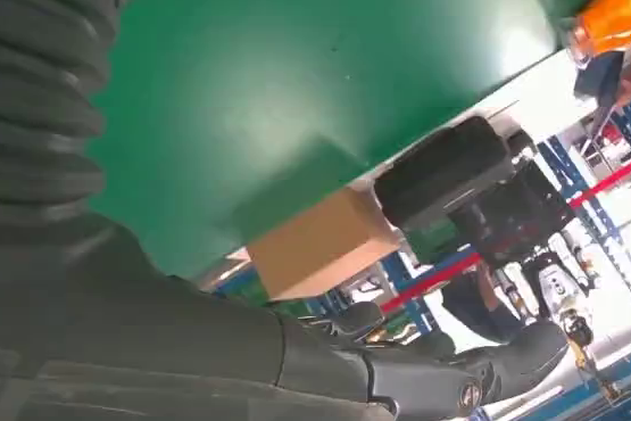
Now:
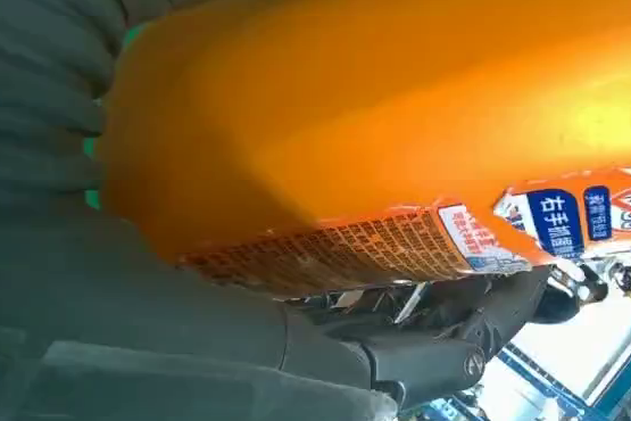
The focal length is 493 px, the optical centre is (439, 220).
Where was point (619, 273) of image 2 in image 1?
[569, 319]
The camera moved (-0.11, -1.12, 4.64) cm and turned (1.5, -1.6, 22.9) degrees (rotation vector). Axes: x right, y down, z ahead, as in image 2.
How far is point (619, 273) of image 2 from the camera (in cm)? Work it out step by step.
In image 1: (569, 319)
Lens distortion: small
Corrected for the turn = (569, 319) rotated by (-1.5, 1.6, -22.9) degrees = (615, 271)
Shift in x = 615 − 619 = -4 px, too small to triangulate
Estimated depth ≈ 319.2 cm
